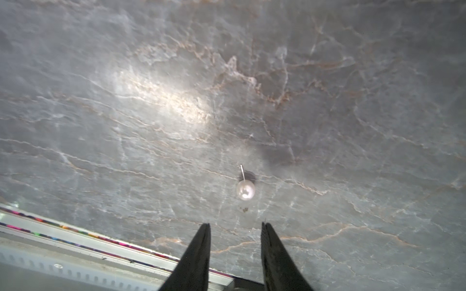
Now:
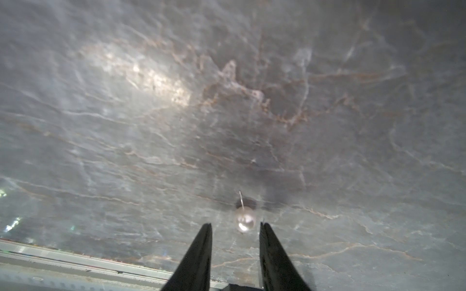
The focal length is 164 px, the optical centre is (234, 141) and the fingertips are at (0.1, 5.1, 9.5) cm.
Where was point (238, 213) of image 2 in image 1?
[241, 189]
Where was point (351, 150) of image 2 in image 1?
[326, 125]
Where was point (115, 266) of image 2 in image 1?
[129, 254]
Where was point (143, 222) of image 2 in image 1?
[161, 199]
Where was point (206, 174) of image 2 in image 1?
[214, 148]
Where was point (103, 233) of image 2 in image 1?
[125, 210]
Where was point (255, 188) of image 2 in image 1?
[254, 162]
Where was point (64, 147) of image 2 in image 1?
[111, 124]
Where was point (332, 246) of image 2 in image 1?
[327, 227]
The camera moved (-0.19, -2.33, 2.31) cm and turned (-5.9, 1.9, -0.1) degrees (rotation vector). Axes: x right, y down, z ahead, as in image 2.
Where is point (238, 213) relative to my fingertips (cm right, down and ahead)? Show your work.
In image 1: (241, 189)
Lens distortion: small
With the camera's turn undone = (241, 189) rotated by (5.9, -1.9, 0.1) degrees = (235, 171)
Parallax in y = 171 - 213 = -42 px
Pixels from centre = 171 - 141 = 30 px
Depth = (focal length * move down - pixels from centre * move ahead) / parallax = (164 * (-2.33) - 30 * 2.31) / (-42) = (-382.12 - 69.3) / (-42) = -451.42 / (-42) = 10.7 cm
Right of the camera ≈ 0.3 cm
Down from the camera ≈ 4.4 cm
From the fingertips = (right, down, depth) - fingertips = (0.3, 4.4, 10.7) - (0.1, 5.1, 9.5) = (0.2, -0.7, 1.2) cm
Between the fingers? maybe
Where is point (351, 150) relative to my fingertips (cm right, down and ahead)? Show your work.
In image 1: (326, 125)
Lens distortion: small
With the camera's turn undone = (326, 125) rotated by (5.9, -1.9, 0.1) degrees = (320, 108)
Parallax in y = 108 - 150 = -42 px
Pixels from centre = 108 - 141 = -33 px
Depth = (focal length * move down - pixels from centre * move ahead) / parallax = (164 * (-2.33) - (-33) * 2.31) / (-42) = (-382.12 - (-76.23)) / (-42) = -305.89 / (-42) = 7.3 cm
Right of the camera = (x - centre x) * depth / focal length = (351 - 234) * 7.3 / 164 = 5.2 cm
Down from the camera = (y - centre y) * depth / focal length = (150 - 141) * 7.3 / 164 = 0.4 cm
From the fingertips = (right, down, depth) - fingertips = (5.2, 0.4, 7.3) - (0.1, 5.1, 9.5) = (5.1, -4.7, -2.2) cm
Between the fingers? no
